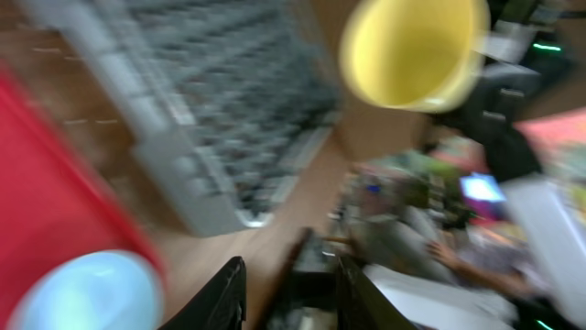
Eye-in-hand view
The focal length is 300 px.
Out of the spot at pixel (236, 168) and the spot at pixel (525, 193), which is closer in? Use a full sentence.
=> Between the spot at pixel (236, 168) and the spot at pixel (525, 193), the one that comes first in depth is the spot at pixel (525, 193).
Tell me whether the spot at pixel (162, 241) is closer to the camera than the spot at pixel (274, 140). Write 1 for yes and 0 for no.
=> 1
I'm trying to figure out how much farther back the spot at pixel (429, 289) is than the spot at pixel (158, 165). Any idea, in cm? Use a full sentence.
=> The distance from the camera to the spot at pixel (429, 289) minus the distance to the spot at pixel (158, 165) comes out to 6.5 cm.
What distance separates the spot at pixel (162, 241) from the spot at pixel (525, 193), in cm? Use a full sentence.
=> The vector from the spot at pixel (162, 241) to the spot at pixel (525, 193) has a length of 43.7 cm.
dist the spot at pixel (274, 140) to the spot at pixel (22, 28), in cm? Use a full sentence.
=> The spot at pixel (22, 28) lies at a distance from the spot at pixel (274, 140) of about 38.2 cm.
